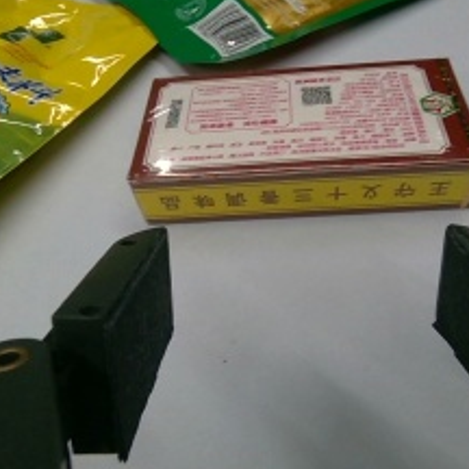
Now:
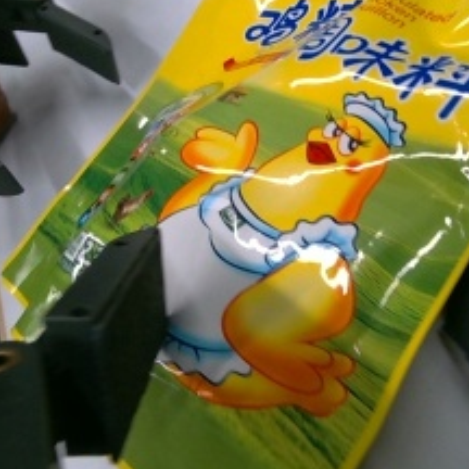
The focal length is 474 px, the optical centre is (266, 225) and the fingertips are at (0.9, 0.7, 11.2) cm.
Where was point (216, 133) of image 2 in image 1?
out of view
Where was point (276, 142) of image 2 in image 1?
out of view
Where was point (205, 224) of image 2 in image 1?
out of view
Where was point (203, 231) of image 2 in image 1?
out of view
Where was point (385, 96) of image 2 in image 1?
[0, 89]
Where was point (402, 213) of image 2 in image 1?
[0, 141]
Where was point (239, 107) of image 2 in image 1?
out of view
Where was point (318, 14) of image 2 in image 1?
out of view
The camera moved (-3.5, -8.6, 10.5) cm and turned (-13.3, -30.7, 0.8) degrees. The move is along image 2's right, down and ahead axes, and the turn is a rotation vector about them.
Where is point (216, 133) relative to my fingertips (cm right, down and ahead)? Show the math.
Match in image 1: out of view, so can't triangulate
Depth ~ 14.4 cm
Right of the camera = (x - centre x) * depth / focal length = (216 - 266) * 14.4 / 474 = -1.5 cm
Down from the camera = (y - centre y) * depth / focal length = (133 - 225) * 14.4 / 474 = -2.8 cm
From the fingertips = (right, down, depth) - fingertips = (-1.5, -2.8, 14.4) - (0.9, 0.7, 11.2) = (-2.4, -3.5, 3.2) cm
Between the fingers? no
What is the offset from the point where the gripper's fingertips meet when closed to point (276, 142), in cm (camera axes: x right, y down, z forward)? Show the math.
Match in image 1: out of view, so can't triangulate
Depth ~ 13.4 cm
Right of the camera = (x - centre x) * depth / focal length = (276 - 266) * 13.4 / 474 = 0.3 cm
Down from the camera = (y - centre y) * depth / focal length = (142 - 225) * 13.4 / 474 = -2.3 cm
From the fingertips = (right, down, depth) - fingertips = (0.3, -2.3, 13.4) - (0.9, 0.7, 11.2) = (-0.6, -3.0, 2.2) cm
Between the fingers? no
